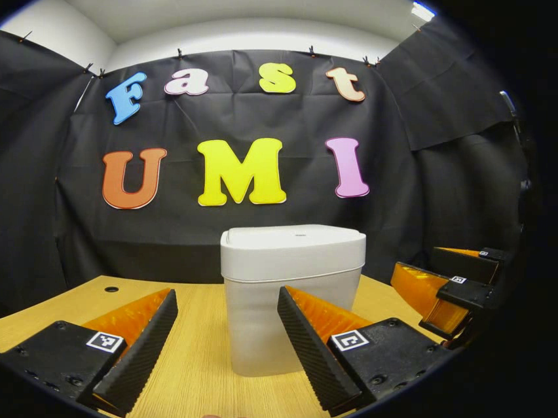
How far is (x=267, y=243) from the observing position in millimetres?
241

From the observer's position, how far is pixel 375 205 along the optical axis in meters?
0.86

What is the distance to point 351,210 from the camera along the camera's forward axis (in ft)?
2.82

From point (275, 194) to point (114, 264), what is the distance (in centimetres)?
75.2

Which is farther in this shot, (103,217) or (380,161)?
(380,161)

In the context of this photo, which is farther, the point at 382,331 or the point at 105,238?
the point at 105,238

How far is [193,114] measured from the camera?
0.76m

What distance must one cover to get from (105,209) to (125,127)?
17.16 inches

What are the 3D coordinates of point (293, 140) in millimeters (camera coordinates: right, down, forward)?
(69, -320, 836)

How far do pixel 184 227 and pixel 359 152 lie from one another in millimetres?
817

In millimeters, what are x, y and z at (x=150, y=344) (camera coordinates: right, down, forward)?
(-59, 80, 69)

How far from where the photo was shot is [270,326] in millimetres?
233

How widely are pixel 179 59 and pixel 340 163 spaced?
1.02 m

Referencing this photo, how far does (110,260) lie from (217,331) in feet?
1.99

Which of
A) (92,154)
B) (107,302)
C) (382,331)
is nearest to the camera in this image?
(382,331)

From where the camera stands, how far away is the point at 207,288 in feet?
2.23

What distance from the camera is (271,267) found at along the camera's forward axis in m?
0.22

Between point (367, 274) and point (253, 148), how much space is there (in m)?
0.79

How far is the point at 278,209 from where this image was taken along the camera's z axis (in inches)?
31.96

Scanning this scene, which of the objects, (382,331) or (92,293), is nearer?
(382,331)

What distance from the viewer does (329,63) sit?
2.915 feet

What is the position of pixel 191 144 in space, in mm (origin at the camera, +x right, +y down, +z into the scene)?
(-343, -298, 754)

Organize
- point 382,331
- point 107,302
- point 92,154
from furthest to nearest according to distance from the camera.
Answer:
point 92,154
point 107,302
point 382,331
